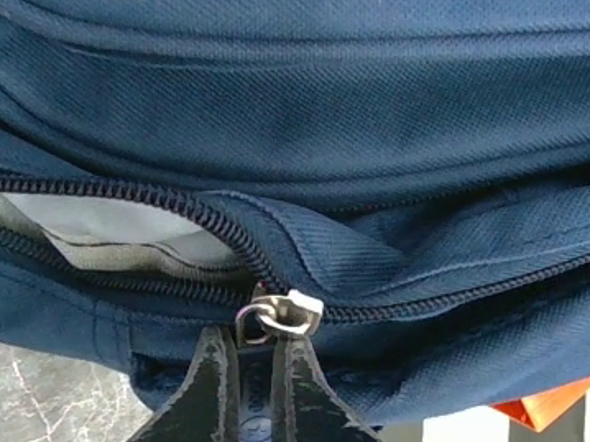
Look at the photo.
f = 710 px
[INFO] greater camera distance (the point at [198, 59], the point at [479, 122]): The point at [479, 122]
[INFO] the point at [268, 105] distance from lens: 0.145 metres
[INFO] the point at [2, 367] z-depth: 0.195 metres
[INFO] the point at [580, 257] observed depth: 0.151 metres
